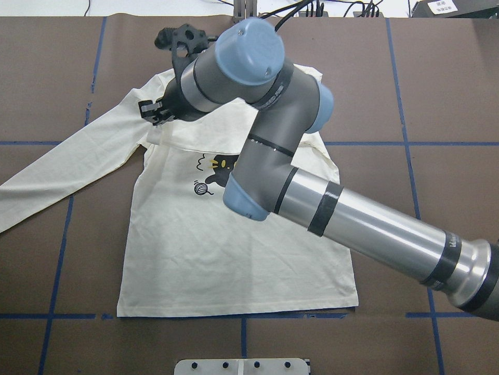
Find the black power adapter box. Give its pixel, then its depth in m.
(422, 9), 1.119 m
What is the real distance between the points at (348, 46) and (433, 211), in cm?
50.7
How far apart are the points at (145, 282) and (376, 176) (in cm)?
58.0
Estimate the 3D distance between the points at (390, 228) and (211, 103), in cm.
29.7
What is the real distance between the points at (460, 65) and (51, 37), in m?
1.130
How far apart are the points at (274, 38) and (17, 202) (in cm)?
71.6
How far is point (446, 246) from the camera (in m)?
0.461
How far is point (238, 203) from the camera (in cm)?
51.5
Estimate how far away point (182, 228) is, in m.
0.818
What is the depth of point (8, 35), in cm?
100.7
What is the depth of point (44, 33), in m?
1.020
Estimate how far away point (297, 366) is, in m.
0.711
